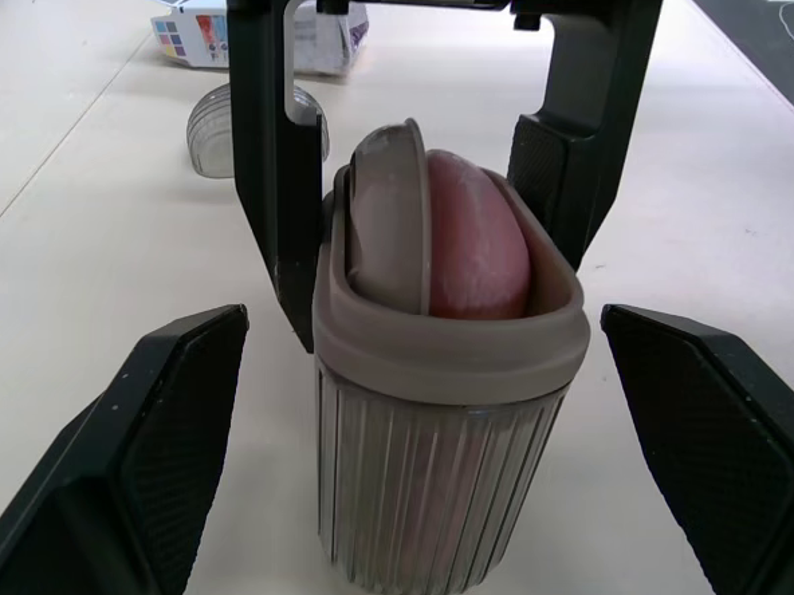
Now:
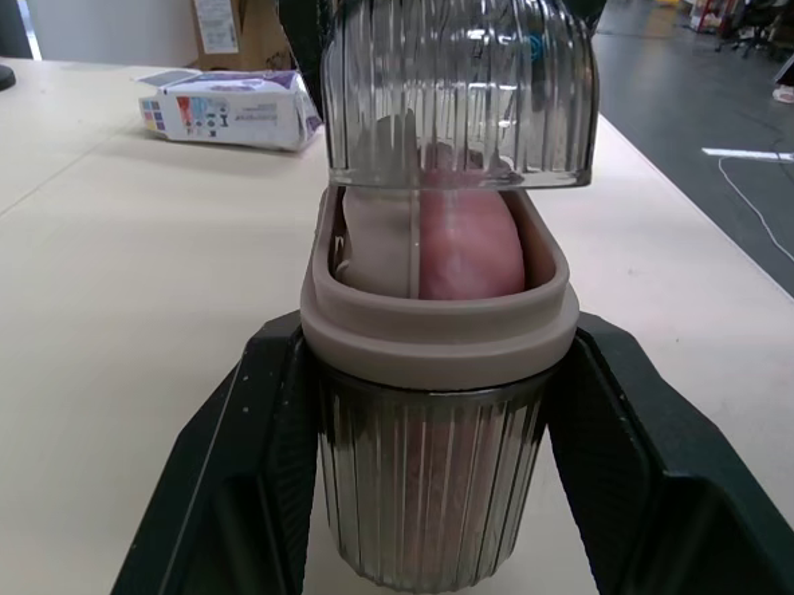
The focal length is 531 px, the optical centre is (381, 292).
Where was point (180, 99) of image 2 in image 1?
[200, 19]
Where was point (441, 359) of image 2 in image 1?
moved
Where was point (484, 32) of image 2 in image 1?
out of view
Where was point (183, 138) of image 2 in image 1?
[207, 64]
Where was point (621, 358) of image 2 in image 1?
on the gripper
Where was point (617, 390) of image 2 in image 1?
on the gripper
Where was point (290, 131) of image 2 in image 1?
[332, 53]
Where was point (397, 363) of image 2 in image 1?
moved
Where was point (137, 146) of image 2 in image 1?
[154, 77]
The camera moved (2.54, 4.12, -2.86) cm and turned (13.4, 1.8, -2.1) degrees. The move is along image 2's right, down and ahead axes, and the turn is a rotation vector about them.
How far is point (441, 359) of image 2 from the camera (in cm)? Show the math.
Same point in image 1: it moved, so can't triangulate
Depth by eye ~ 6.8 cm
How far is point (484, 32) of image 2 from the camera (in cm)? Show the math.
Same point in image 1: out of view, so can't triangulate
Depth by eye ~ 6.9 cm
